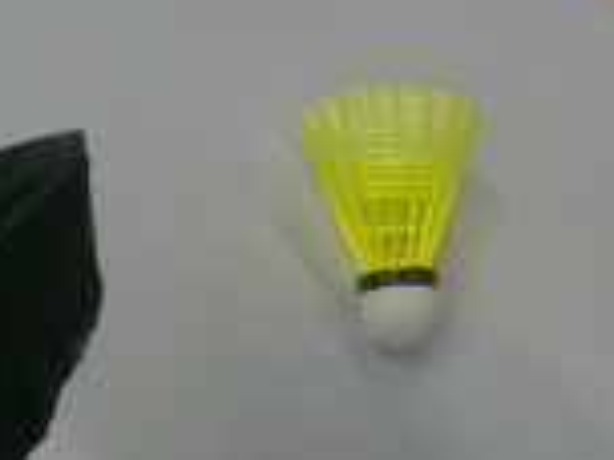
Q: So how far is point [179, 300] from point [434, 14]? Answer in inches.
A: 7.1
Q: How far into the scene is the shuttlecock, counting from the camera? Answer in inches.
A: 11.2
